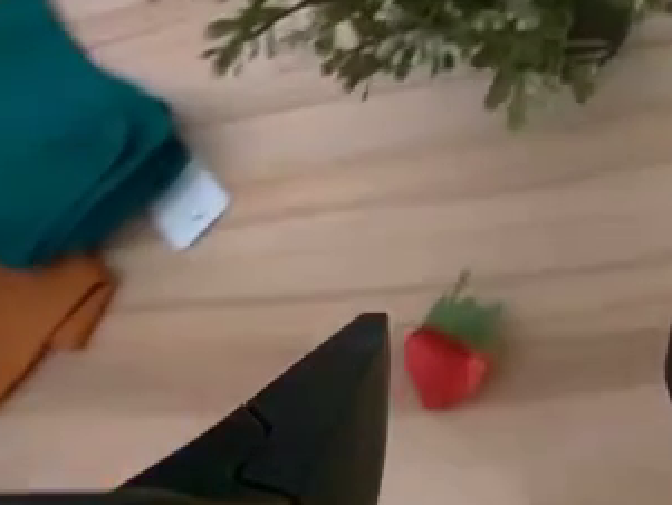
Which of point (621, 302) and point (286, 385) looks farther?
point (621, 302)

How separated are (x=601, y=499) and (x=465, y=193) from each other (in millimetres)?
132

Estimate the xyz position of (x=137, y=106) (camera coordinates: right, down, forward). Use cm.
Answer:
(-9.2, -7.0, 36.0)

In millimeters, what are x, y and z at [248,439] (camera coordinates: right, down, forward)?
(-8, 17, 70)

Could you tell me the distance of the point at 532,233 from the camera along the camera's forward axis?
0.285 meters

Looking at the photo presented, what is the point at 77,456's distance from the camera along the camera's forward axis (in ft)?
1.192

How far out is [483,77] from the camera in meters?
0.317

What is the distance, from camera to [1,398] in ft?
1.289

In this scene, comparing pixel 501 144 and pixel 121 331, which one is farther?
pixel 121 331

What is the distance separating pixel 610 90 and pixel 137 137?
21.5 centimetres

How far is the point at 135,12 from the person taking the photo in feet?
1.454

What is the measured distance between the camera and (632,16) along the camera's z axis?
285 mm

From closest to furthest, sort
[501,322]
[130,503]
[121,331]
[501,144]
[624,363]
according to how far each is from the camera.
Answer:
[130,503] < [624,363] < [501,322] < [501,144] < [121,331]

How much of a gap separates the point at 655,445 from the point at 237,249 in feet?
0.672

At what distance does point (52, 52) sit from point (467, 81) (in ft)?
0.825

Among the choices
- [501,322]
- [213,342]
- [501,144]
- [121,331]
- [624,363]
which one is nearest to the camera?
[624,363]

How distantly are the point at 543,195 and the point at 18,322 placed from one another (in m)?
0.273

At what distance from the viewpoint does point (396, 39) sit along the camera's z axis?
18.3 centimetres

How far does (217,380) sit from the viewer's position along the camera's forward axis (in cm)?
33.7

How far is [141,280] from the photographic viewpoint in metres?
0.376

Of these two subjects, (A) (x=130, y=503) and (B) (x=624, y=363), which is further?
(B) (x=624, y=363)

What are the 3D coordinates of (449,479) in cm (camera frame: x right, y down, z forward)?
(4.4, 8.6, 27.3)

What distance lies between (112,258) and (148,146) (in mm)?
69
